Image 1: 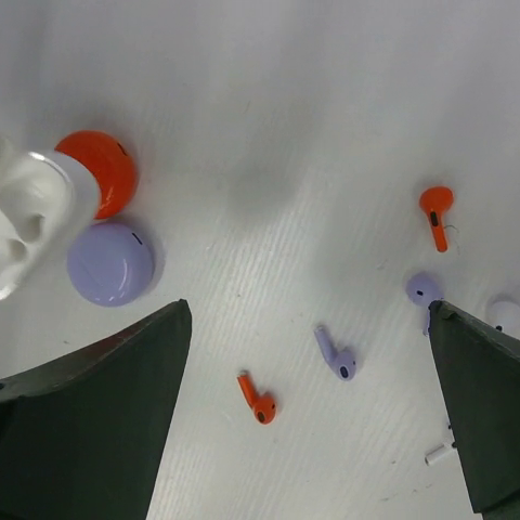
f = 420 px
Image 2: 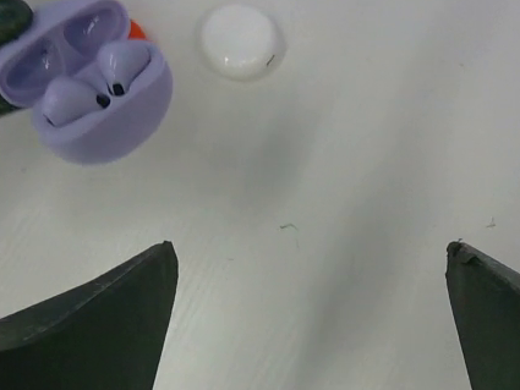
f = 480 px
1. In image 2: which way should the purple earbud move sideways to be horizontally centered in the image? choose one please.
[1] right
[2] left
[1] right
